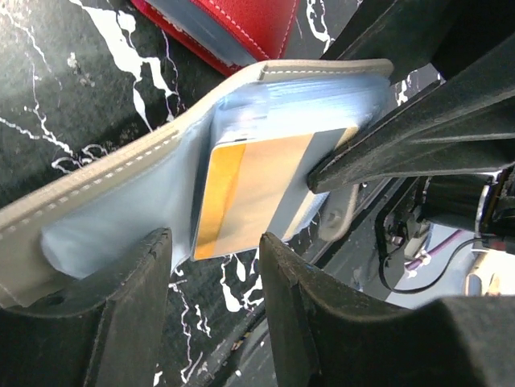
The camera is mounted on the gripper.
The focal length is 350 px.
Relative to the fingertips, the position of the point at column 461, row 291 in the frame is lower.
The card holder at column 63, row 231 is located 6.3 cm from the end effector's fingertips.
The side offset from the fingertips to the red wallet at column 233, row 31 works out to 0.8 cm right.
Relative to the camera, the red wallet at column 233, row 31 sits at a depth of 13.6 cm.
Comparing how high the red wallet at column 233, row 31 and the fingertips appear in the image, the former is higher.
